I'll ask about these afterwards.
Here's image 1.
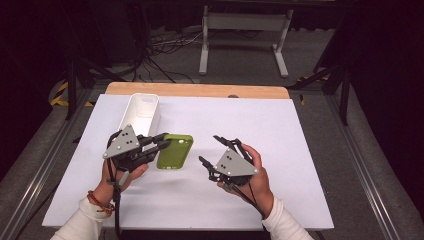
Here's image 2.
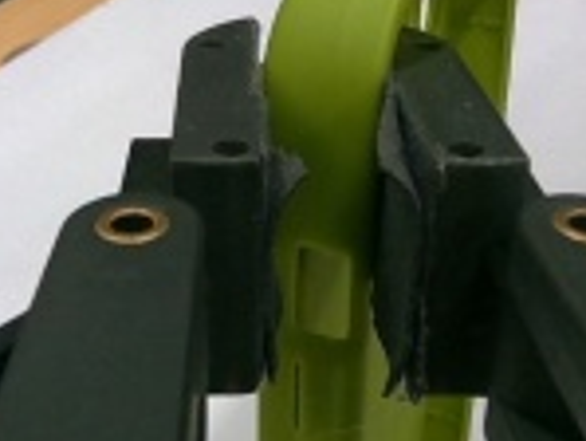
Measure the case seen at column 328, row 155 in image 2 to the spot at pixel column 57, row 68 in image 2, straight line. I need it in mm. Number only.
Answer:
408
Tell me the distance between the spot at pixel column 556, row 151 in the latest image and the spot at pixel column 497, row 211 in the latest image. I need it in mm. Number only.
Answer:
326
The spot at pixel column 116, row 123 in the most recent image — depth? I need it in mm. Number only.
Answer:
432
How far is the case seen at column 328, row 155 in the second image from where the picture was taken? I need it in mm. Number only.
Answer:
99
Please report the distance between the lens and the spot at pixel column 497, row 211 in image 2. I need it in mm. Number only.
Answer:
84
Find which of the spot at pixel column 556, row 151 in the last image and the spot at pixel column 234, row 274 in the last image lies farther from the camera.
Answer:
spot at pixel column 556, row 151 in the last image
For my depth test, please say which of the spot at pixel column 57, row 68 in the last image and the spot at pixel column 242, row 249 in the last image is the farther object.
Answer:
spot at pixel column 57, row 68 in the last image
